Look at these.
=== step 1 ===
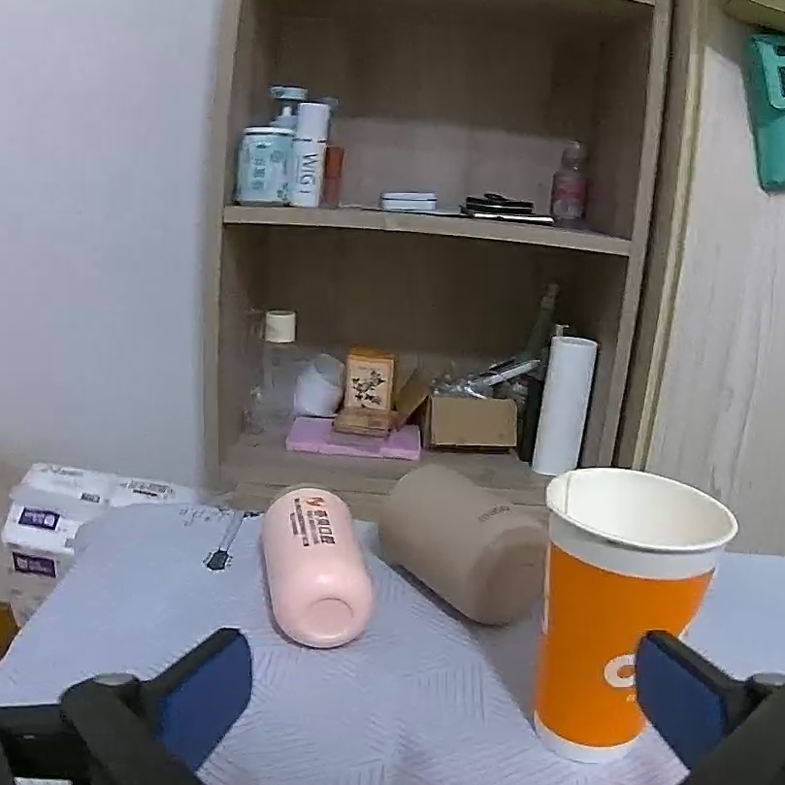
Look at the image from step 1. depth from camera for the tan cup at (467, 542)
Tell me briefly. Somewhere near 442 mm.
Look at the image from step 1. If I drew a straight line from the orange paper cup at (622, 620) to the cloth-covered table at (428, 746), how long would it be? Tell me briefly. I'd say 122 mm.
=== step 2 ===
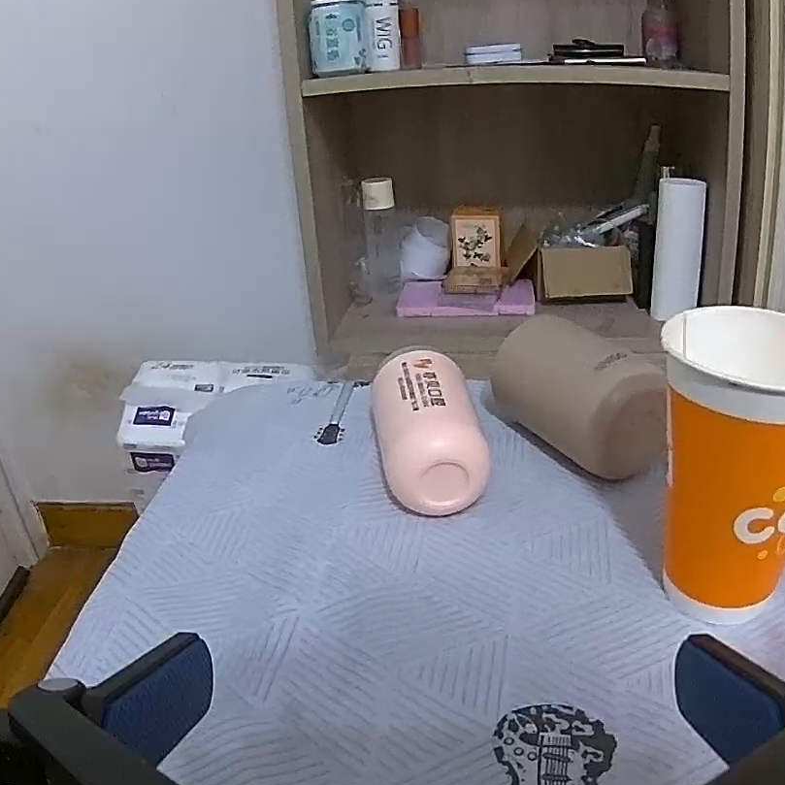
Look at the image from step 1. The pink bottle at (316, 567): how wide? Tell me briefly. I'd put it at 61 mm.
